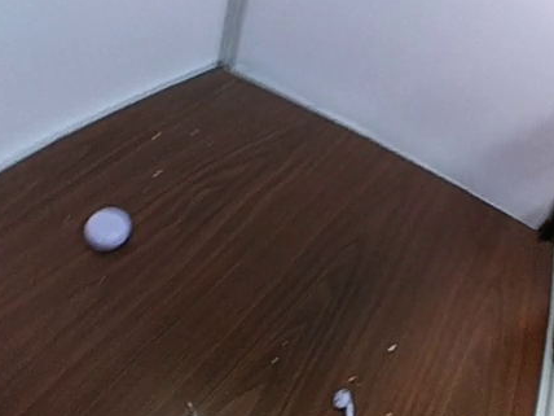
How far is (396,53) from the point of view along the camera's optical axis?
69.6cm

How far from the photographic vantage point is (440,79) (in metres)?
0.674

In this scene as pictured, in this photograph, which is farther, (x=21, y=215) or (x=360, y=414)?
(x=21, y=215)

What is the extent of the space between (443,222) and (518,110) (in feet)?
0.774

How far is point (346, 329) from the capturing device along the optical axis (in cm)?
43.2

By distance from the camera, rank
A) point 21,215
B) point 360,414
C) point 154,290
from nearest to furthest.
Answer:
point 360,414 < point 154,290 < point 21,215

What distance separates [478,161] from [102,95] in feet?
2.100

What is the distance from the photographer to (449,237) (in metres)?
0.577

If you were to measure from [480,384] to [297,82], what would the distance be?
0.637 metres

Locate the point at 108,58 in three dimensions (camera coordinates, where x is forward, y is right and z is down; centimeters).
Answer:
(61.9, -26.6, -22.8)

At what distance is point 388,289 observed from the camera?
0.483 m

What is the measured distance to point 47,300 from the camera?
0.387 metres

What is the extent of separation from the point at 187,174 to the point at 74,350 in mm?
281

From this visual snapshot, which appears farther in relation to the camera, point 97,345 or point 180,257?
point 180,257

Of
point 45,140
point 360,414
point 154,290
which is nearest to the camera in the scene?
point 360,414

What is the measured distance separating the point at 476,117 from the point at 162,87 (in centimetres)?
54.3

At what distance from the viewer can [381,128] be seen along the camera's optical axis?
30.77 inches

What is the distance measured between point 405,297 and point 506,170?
0.360 m

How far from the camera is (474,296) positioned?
0.499 m

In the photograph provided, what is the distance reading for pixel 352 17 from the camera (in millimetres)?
707

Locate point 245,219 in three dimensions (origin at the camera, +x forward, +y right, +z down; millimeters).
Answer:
(527, -38, 14)

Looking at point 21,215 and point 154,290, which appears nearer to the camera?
point 154,290

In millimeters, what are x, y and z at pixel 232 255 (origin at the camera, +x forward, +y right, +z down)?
(481, -50, 53)
